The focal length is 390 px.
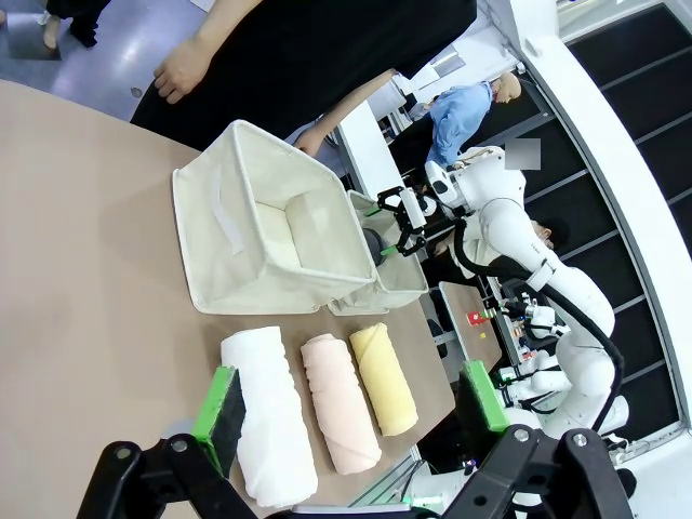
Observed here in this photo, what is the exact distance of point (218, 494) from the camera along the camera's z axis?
0.08 metres

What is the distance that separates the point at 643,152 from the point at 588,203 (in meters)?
0.80

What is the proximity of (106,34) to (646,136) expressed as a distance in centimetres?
441.5

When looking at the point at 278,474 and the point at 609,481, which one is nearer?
the point at 609,481

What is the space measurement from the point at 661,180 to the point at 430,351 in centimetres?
339.7

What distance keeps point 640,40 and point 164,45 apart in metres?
4.49

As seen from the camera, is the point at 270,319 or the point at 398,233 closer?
the point at 270,319

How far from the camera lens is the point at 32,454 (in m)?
0.22

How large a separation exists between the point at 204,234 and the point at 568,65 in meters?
4.28

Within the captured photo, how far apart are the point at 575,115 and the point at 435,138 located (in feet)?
7.21

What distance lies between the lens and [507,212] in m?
0.68

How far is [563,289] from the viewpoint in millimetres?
648

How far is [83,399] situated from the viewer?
289 mm

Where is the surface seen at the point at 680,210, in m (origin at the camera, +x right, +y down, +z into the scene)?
(3.170, -0.525, 2.703)

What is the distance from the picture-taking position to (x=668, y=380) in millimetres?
2831

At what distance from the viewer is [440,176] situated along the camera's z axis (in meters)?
0.74

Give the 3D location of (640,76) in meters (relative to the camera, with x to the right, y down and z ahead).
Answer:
(3.043, -1.953, 2.865)

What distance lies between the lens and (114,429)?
302 millimetres

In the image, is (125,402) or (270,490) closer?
(125,402)

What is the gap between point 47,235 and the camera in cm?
31.7

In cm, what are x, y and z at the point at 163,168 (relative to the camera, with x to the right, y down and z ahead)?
(-25.9, -14.0, 50.9)

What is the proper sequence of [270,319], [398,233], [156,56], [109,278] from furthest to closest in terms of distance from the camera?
[156,56]
[398,233]
[270,319]
[109,278]

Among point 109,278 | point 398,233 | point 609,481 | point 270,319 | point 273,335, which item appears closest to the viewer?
point 609,481
